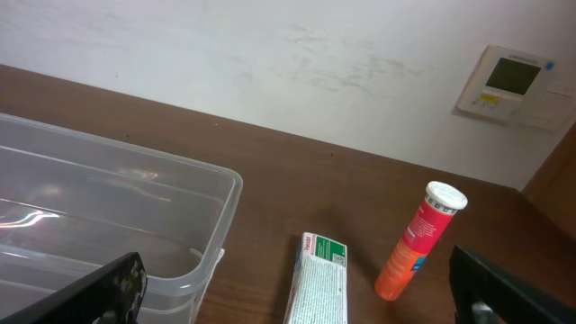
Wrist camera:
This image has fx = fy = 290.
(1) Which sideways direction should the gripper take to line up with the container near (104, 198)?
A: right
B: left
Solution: B
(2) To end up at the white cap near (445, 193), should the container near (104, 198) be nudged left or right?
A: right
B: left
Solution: A
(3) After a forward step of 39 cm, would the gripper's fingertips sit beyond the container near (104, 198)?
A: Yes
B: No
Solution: A
